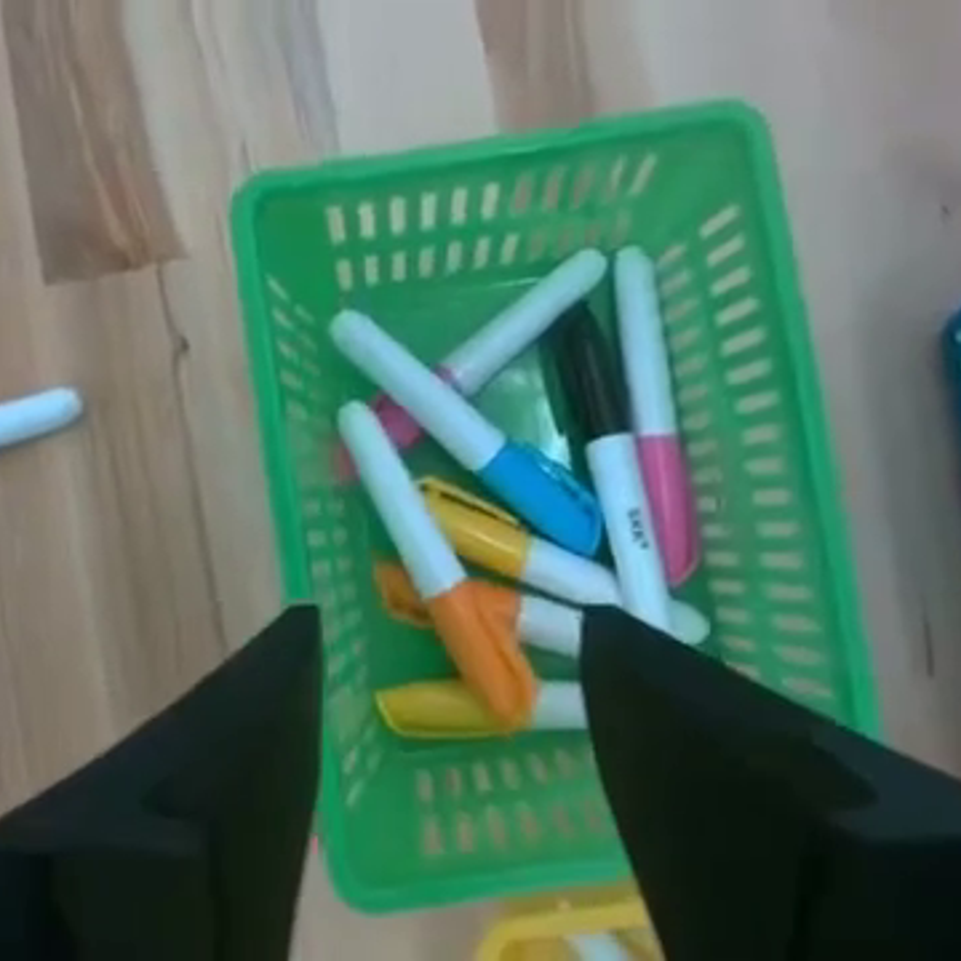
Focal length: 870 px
<question>What's the approach distance from the fingertips to the green slotted plastic basket seen at column 409, row 236?
A) 6cm
B) 3cm
C) 12cm
D) 25cm</question>
<answer>C</answer>
<question>How far from the camera would you say the orange-capped marker seen at column 492, row 666 is?
A) 6cm
B) 3cm
C) 12cm
D) 21cm</question>
<answer>D</answer>
<question>sideways and vertical correction to aim the gripper at the orange-capped marker seen at column 492, row 666?
A) 2cm right and 6cm down
B) 2cm right and 6cm up</question>
<answer>A</answer>
<question>vertical distance from gripper axis to the green slotted plastic basket seen at column 409, row 236 (end-effector frame)?
A) 4cm down
B) 4cm up</question>
<answer>B</answer>
